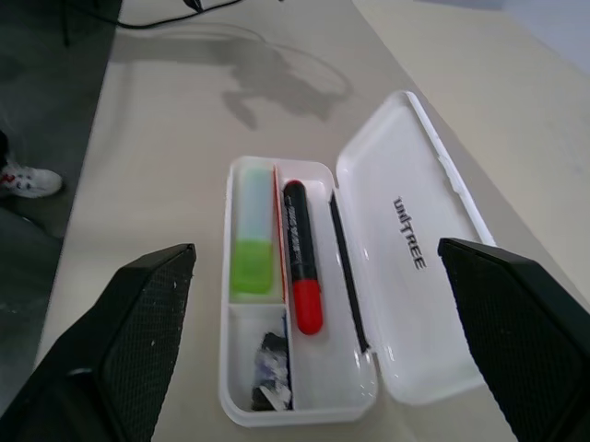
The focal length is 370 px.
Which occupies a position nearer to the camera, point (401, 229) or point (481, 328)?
point (481, 328)

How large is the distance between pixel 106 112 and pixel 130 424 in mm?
353

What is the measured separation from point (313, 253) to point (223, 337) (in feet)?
0.293

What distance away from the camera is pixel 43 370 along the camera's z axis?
5.3cm

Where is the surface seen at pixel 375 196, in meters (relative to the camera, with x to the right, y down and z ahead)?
(0.061, -0.017, 0.257)

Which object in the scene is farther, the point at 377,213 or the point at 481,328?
the point at 377,213

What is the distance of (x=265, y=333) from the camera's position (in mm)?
219

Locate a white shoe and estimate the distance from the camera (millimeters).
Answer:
[27, 180], 1014 millimeters

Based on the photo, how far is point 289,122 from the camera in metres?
0.384

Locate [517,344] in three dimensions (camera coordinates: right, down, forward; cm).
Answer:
(4.3, 2.4, 6.8)

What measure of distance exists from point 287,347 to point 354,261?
85mm

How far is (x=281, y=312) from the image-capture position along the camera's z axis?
0.777 feet

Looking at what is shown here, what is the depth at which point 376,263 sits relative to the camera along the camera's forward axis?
253 mm

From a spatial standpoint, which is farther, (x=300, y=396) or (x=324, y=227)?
(x=324, y=227)

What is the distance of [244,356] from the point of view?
21.4cm

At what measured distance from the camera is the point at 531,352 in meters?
0.064

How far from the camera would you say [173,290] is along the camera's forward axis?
0.085 m

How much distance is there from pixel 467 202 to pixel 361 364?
115 millimetres
